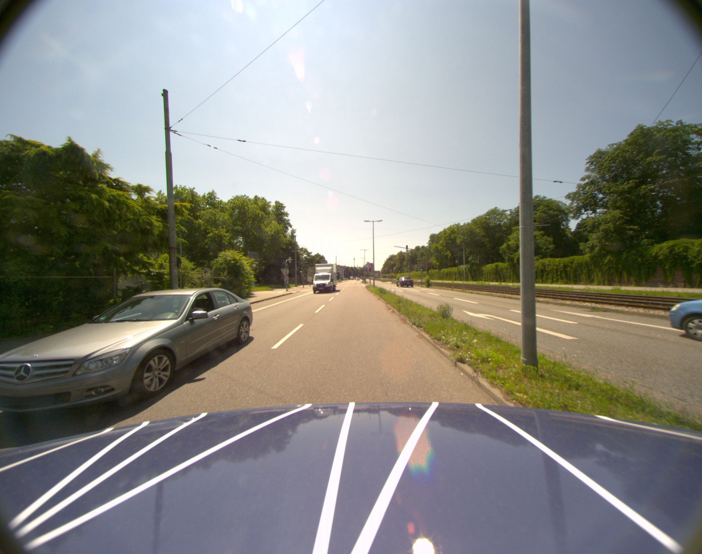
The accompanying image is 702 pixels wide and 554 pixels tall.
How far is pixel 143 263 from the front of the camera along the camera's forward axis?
12302 mm

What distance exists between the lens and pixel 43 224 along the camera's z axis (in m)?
7.39

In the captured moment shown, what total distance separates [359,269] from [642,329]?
59.2 meters

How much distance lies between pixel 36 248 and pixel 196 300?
7.85 metres

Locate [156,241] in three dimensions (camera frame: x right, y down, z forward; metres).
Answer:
(-9.44, -1.82, 11.90)

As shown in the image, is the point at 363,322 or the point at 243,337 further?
the point at 363,322

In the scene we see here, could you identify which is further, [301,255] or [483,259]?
[301,255]

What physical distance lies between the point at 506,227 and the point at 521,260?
49.3 metres

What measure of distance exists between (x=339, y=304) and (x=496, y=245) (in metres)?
43.4

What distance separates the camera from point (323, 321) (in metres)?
9.66

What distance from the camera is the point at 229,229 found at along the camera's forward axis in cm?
4543

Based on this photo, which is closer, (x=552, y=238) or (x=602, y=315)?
(x=602, y=315)

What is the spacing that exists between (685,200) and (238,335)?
3436 centimetres

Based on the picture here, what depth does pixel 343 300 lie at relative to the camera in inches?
706

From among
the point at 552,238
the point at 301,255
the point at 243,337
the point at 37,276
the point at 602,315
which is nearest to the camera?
the point at 243,337

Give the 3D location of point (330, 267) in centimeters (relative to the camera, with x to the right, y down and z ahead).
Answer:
(-252, -141, 2894)

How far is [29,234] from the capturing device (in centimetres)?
743

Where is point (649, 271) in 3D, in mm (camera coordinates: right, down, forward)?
(22989, -618, 19048)

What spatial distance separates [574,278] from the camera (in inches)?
1000

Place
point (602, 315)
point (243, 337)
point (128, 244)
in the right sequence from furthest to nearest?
point (128, 244) > point (602, 315) > point (243, 337)

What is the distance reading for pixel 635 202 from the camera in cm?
2066

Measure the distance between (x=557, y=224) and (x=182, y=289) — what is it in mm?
49964

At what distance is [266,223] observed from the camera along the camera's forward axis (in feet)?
190
